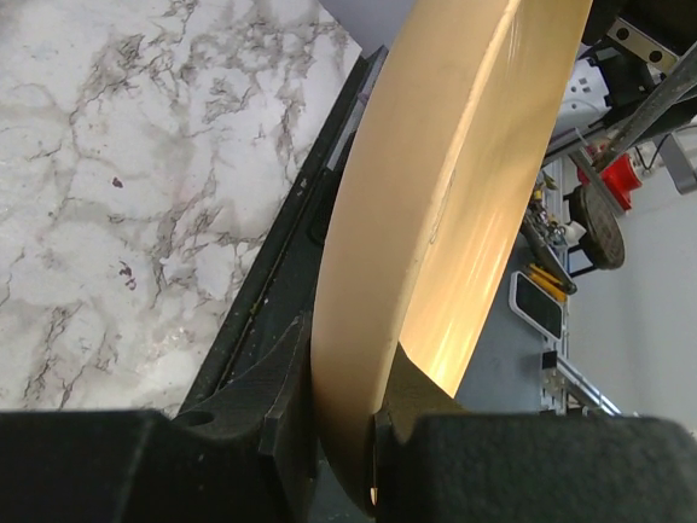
Q: Which is closer to where the photo was taken from, the spot at (1, 405) or the spot at (342, 519)?
a) the spot at (1, 405)
b) the spot at (342, 519)
A: a
Q: What's the distance to the spot at (236, 28) from the camera position?
a) 114 cm
b) 40 cm
c) 57 cm
d) 81 cm
A: c
Q: Estimate how far from the lens the spot at (132, 9) is.
a) 239 cm
b) 82 cm
c) 48 cm
d) 140 cm
A: c
Q: Find the depth of the spot at (151, 326).
a) 133 cm
b) 72 cm
c) 39 cm
A: c
Q: What is the true 3D distance from the spot at (236, 28) to the spot at (225, 330)?
a) 20 cm
b) 36 cm
A: b
Q: For this image, determine the depth of the spot at (225, 330).
a) 44 cm
b) 7 cm
c) 13 cm
d) 24 cm
A: a
Q: How far does the camera sit from the spot at (239, 364)?
a) 44 cm
b) 29 cm
A: a
